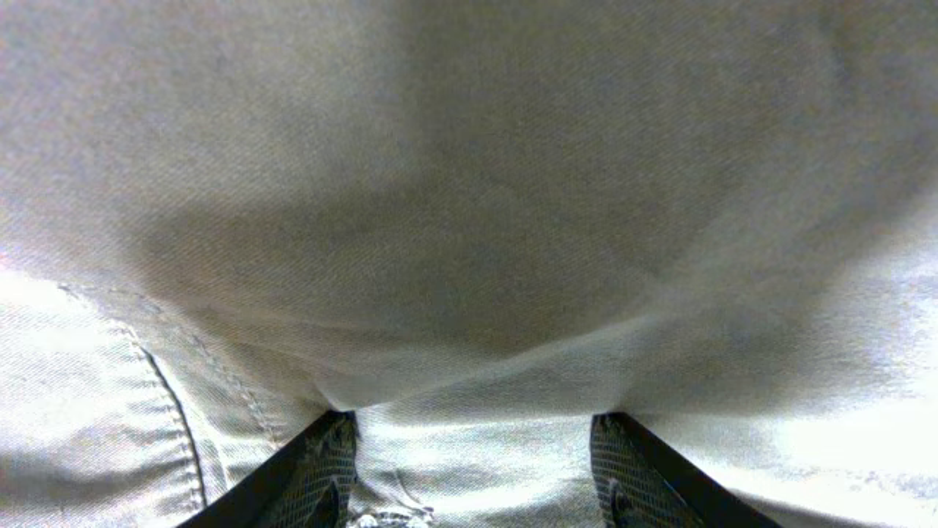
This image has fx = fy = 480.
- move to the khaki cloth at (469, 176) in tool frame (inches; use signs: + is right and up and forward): 0.0, 2.0, 0.4
